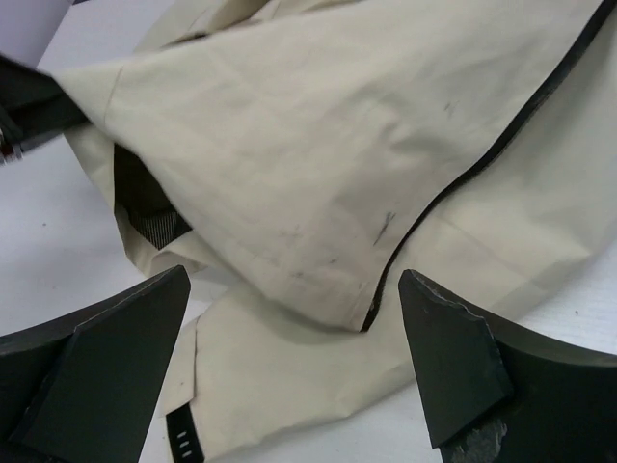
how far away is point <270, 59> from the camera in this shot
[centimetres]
24.4
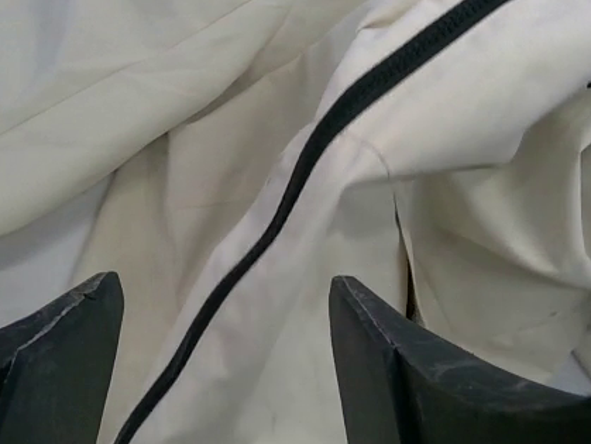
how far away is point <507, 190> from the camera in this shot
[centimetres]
28.3
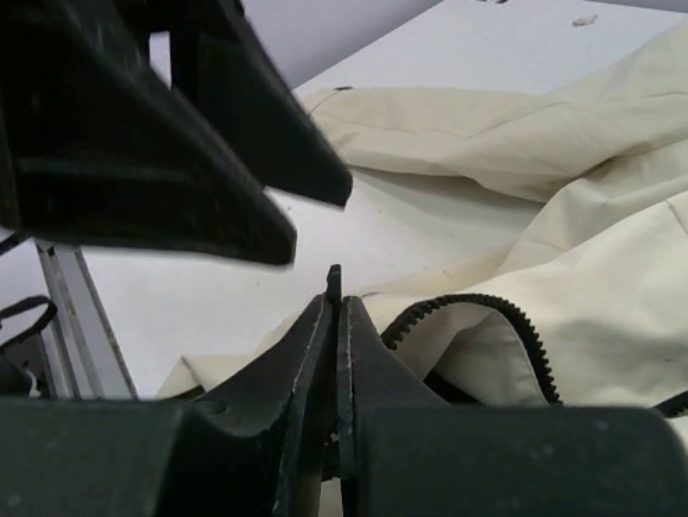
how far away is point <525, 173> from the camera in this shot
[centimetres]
40.1
